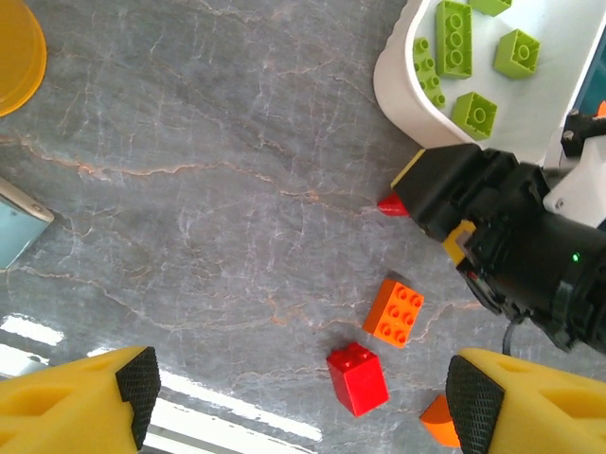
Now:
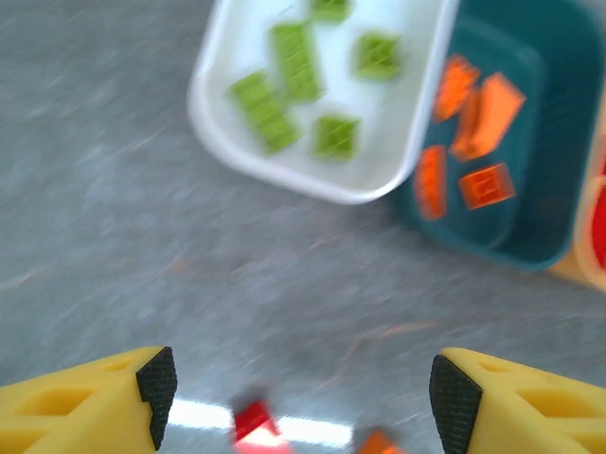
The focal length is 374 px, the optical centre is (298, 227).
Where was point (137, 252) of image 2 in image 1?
[286, 174]
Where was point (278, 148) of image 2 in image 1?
hidden
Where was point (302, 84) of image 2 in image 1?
[459, 60]
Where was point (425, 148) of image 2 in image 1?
hidden
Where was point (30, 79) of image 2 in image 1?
out of view
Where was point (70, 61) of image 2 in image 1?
out of view
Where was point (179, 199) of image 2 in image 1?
[332, 135]
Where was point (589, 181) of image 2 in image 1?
out of view
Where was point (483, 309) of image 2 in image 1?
hidden
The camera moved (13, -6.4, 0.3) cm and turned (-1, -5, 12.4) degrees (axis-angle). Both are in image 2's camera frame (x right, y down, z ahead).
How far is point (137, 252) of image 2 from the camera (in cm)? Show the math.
Same point in image 1: (286, 174)
Lens distortion: small
Corrected for the turn = (286, 174) rotated by (1, 5, -12.4) degrees = (307, 168)
Shift in x = 307 − 137 = 170 px
Pixels from centre = 307 − 298 = 9 px
Depth = (focal length × move right − pixels from centre × move ahead) ÷ shift = (374 × 13 − 9 × 0.3) ÷ 170 = (4862 − 2.7) ÷ 170 = 4859.3 ÷ 170 = 28.6 cm
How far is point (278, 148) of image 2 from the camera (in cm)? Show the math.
Same point in image 1: hidden, so can't triangulate
Depth ≈ 30.2 cm
